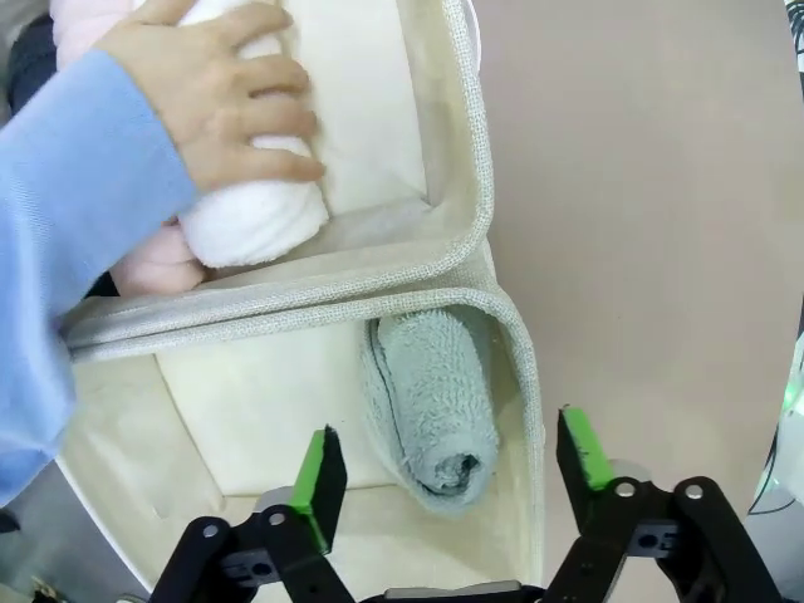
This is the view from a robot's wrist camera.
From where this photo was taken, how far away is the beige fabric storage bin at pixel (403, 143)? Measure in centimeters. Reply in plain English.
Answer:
I'd estimate 27.5 cm.
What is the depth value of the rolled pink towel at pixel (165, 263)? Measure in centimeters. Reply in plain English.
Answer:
I'd say 22.3 cm.
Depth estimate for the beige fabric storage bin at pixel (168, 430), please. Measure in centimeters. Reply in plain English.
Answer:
The beige fabric storage bin at pixel (168, 430) sits about 33.3 cm away.
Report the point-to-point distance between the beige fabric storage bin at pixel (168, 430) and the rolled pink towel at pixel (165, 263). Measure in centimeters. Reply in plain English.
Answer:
17.8 cm
